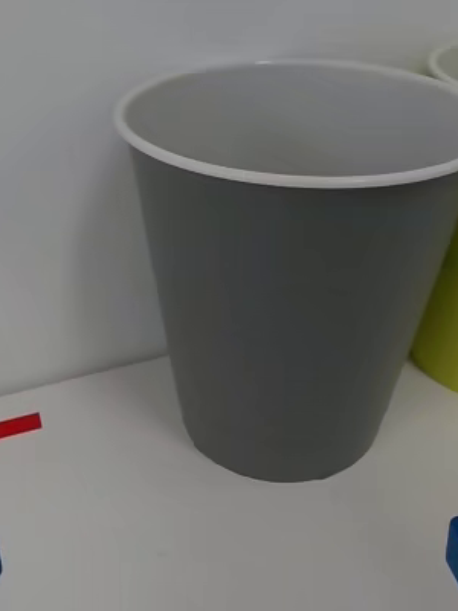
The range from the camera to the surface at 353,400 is 14.5in.
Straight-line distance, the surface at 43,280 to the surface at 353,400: 9.5in.
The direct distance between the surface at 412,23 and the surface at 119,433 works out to 14.5in.
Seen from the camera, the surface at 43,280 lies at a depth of 17.6in.
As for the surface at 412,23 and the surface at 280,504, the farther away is the surface at 412,23.
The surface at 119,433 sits 17.6in from the camera.
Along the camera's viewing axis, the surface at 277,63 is 16.6in out.
